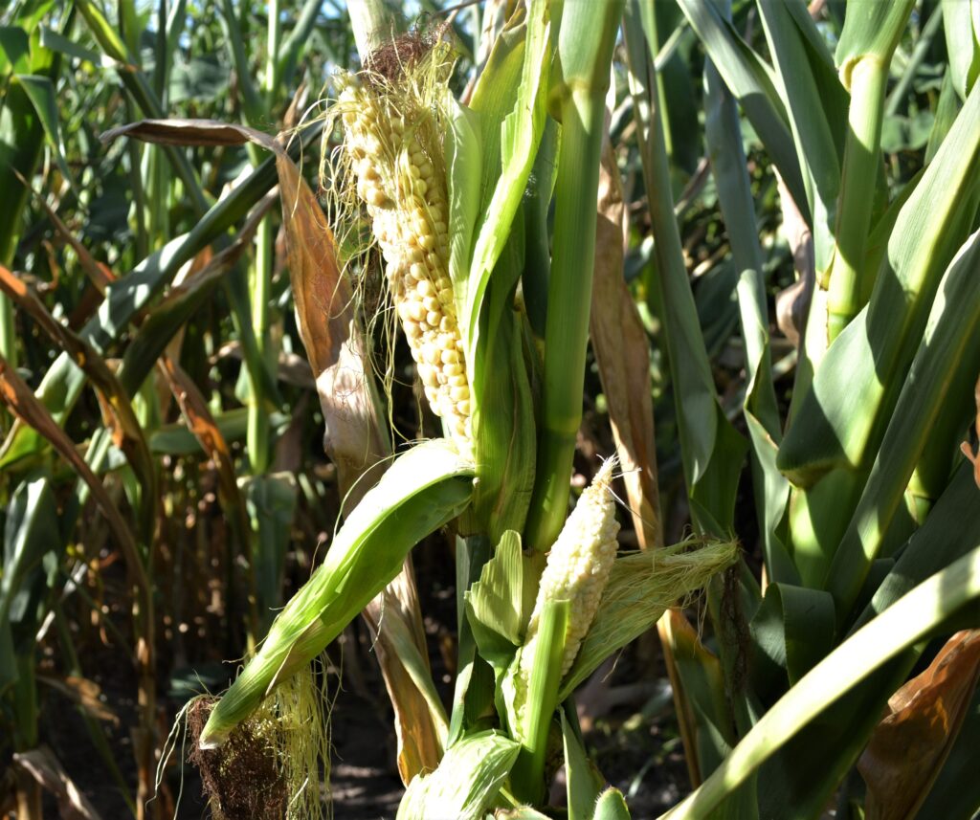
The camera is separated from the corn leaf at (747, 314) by 89.7 cm.
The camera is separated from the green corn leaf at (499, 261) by 69.8 cm.
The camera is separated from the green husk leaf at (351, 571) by 69.9 cm.
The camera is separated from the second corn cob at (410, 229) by 69.3 cm.
